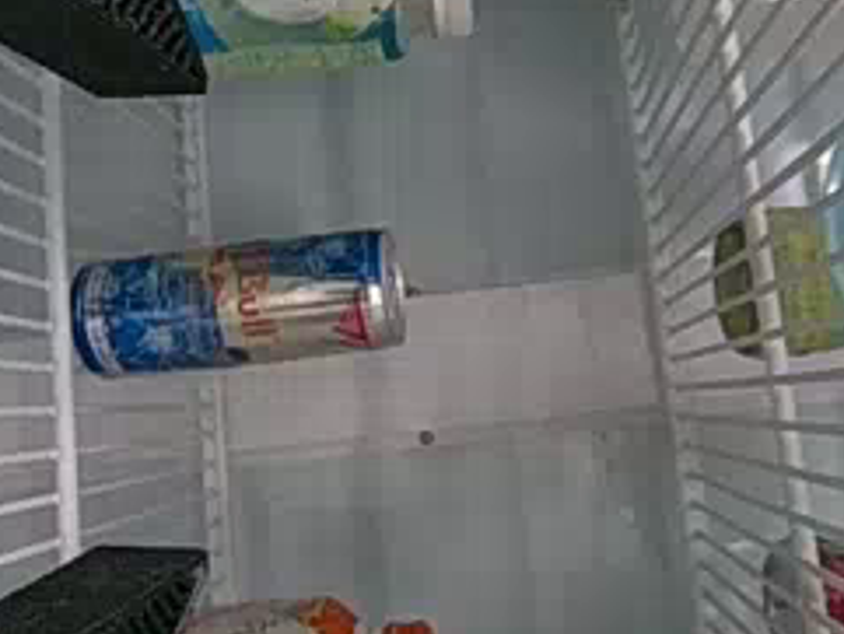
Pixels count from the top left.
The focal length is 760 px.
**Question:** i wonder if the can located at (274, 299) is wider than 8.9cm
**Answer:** No

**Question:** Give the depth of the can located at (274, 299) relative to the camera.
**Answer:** It's roughly 31cm from the lens.

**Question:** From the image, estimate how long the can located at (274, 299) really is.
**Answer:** About 13cm, I think.

